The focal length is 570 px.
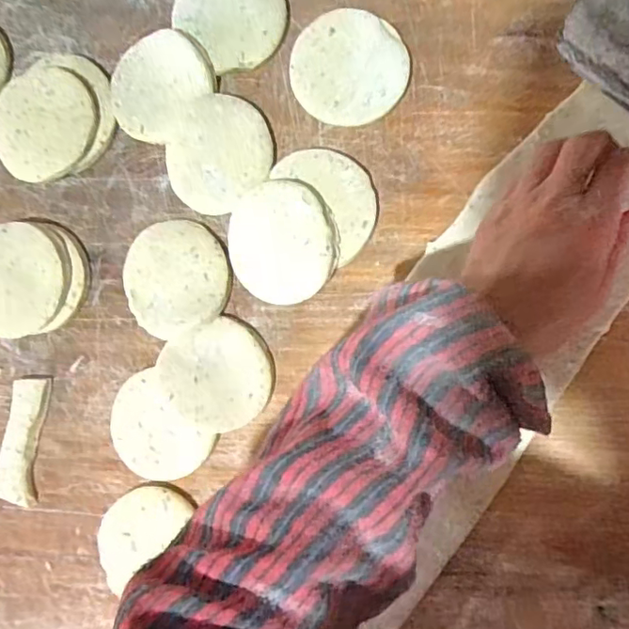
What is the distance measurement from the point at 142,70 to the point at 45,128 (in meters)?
0.079

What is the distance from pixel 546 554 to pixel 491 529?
3.6 centimetres

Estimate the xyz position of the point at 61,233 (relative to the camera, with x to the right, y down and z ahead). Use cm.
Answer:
(-18.0, -5.8, 40.9)

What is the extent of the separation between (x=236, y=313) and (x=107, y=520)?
17.2cm

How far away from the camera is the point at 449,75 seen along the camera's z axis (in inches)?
14.40

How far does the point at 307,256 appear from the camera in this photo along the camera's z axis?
0.368 m

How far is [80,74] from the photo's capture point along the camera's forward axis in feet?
1.316

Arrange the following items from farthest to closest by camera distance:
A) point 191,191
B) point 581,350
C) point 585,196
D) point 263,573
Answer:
point 191,191
point 581,350
point 585,196
point 263,573

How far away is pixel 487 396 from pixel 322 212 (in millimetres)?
167

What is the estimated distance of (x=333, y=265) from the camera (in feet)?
1.202

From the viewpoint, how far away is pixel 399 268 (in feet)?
1.227

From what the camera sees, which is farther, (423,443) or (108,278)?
(108,278)

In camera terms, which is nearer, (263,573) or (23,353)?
(263,573)

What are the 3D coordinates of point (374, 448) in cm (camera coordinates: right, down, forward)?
(2.7, 5.9, 25.3)

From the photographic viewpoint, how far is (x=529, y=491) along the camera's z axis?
14.14 inches

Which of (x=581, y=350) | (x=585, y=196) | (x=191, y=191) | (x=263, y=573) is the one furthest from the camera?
(x=191, y=191)

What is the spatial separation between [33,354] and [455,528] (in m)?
0.323

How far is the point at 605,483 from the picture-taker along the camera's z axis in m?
0.347

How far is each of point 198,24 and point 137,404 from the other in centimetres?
26.3

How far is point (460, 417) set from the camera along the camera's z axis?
0.258m

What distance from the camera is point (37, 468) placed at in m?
0.426

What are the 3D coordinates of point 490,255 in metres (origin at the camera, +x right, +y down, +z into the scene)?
(0.093, -0.031, 0.296)
